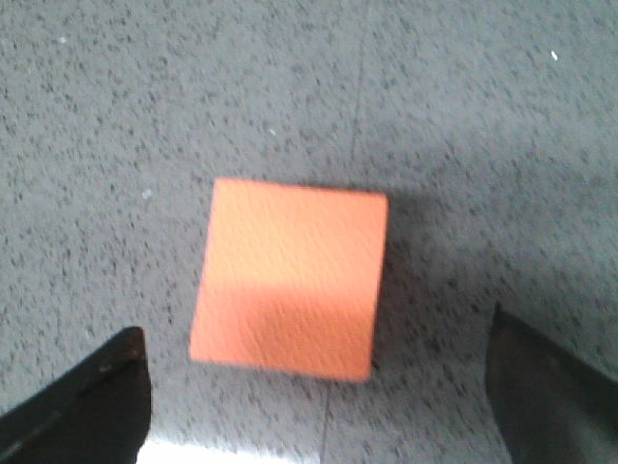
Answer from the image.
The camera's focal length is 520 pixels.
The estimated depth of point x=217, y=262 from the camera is 7.0 in.
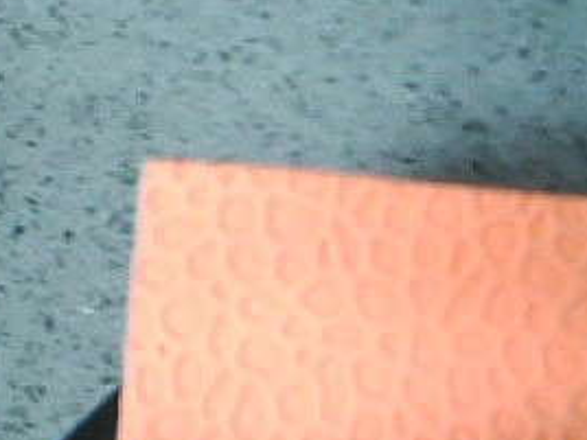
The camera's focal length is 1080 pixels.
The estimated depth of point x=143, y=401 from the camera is 3.5 in.
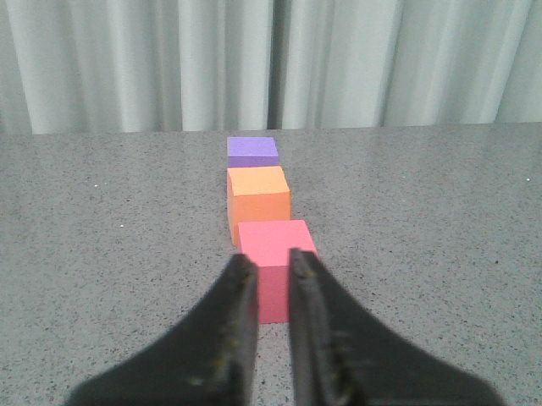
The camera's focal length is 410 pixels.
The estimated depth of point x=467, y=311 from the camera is 14.4 in.
